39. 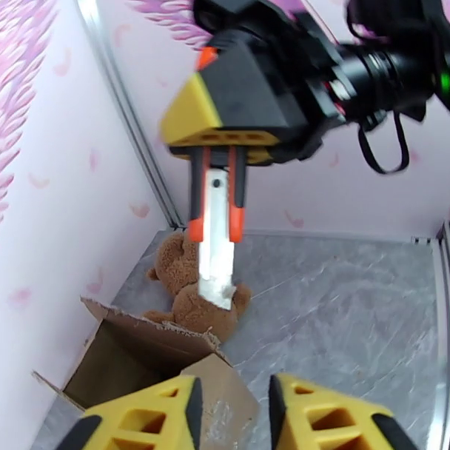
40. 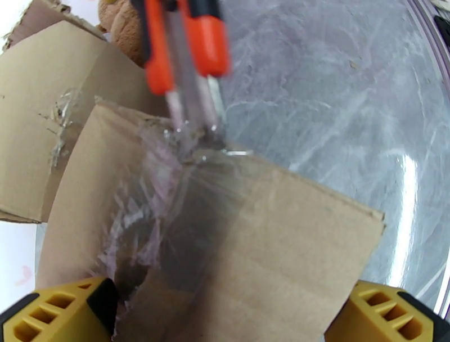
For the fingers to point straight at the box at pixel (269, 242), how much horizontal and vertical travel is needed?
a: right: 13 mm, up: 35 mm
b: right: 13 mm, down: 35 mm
a
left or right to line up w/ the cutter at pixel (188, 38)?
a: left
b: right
a
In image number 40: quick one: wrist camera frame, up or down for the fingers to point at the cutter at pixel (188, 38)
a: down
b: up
b
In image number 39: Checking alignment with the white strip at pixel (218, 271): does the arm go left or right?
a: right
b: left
b
